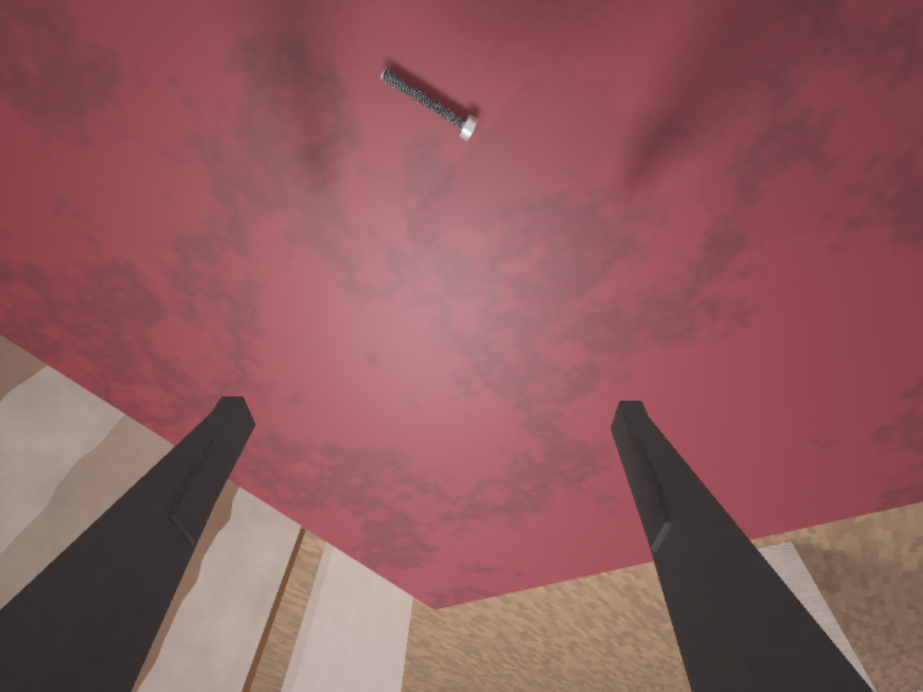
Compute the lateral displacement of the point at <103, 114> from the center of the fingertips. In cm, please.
left: 11.7cm
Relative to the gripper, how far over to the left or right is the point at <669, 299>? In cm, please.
right: 9.6cm
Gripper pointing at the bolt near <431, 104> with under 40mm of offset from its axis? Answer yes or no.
no
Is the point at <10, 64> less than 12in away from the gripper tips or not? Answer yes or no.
yes
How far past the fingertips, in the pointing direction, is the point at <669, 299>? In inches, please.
2.9in
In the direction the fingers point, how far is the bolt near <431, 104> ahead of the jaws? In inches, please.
2.8in
